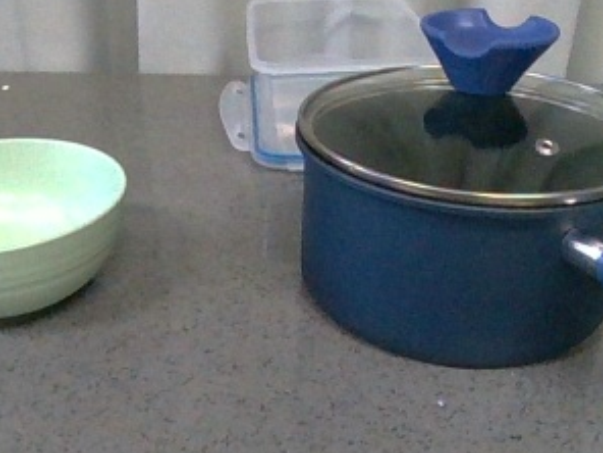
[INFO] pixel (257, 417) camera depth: 339 millimetres
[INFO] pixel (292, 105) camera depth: 553 millimetres
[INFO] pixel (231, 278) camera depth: 438 millimetres
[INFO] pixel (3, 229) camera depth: 450 millimetres
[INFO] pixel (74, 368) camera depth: 361 millimetres
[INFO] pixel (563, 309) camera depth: 363 millimetres
